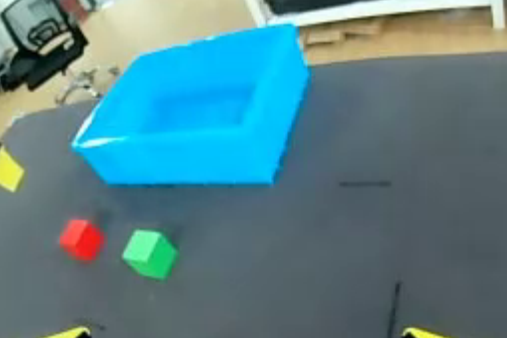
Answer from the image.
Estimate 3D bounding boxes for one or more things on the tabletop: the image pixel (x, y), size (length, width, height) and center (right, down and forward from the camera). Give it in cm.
1. green cube: [148, 253], [3.6, 3.5, 2.7], [-8.8, 7.7, 35.9] cm

